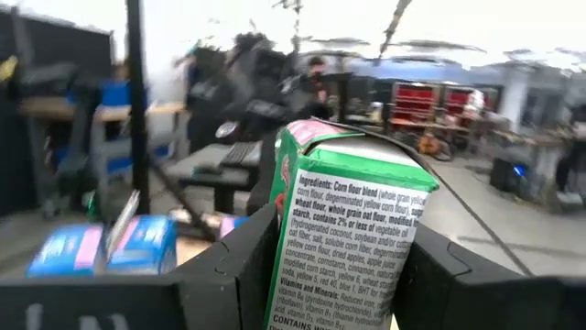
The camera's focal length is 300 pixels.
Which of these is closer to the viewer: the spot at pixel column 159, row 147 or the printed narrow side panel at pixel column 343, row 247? the printed narrow side panel at pixel column 343, row 247
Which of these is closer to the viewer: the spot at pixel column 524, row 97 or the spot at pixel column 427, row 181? the spot at pixel column 427, row 181
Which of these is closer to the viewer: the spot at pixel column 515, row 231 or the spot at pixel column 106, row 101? the spot at pixel column 106, row 101
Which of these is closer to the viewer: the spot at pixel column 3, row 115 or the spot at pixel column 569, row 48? the spot at pixel column 3, row 115
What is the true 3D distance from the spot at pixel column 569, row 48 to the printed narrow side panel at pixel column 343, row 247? 5.72m
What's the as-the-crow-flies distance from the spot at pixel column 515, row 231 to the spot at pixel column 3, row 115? 4.45m
